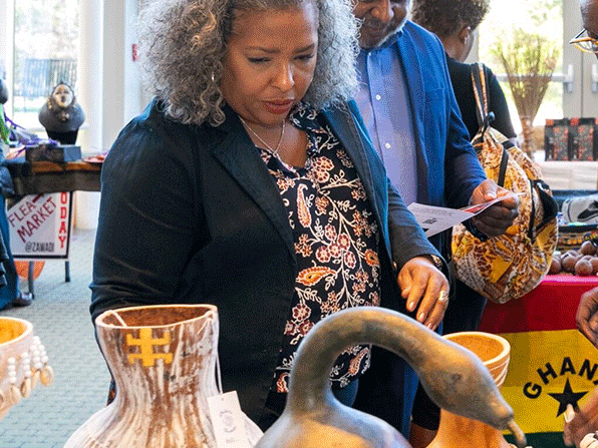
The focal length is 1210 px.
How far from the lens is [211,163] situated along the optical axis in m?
1.72

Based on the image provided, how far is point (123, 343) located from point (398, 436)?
33 cm

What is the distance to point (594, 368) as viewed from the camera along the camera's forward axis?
10.4ft

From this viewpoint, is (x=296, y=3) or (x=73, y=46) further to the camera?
(x=73, y=46)

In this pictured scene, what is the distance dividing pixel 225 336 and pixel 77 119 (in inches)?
215

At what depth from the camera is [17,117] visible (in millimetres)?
10296

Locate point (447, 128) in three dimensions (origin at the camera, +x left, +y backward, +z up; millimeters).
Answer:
(-339, -2724, 217)

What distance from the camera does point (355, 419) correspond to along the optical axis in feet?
3.71

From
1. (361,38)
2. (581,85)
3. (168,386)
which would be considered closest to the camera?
(168,386)

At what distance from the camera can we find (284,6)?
168 centimetres

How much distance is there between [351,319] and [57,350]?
4.85 m

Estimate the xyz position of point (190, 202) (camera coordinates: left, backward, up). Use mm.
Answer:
(154, -1713, 30)

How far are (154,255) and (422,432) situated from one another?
0.76 m

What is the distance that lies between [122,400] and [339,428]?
31 cm

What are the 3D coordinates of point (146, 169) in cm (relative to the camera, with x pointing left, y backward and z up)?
(21, -170, 8)

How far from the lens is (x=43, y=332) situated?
6.24m

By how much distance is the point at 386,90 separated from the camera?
103 inches

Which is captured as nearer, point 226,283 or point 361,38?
point 226,283

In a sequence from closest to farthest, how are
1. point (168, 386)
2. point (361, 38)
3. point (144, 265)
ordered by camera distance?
point (168, 386)
point (144, 265)
point (361, 38)

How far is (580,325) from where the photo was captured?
1891 mm

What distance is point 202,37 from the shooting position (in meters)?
1.67

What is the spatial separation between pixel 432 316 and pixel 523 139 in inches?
152
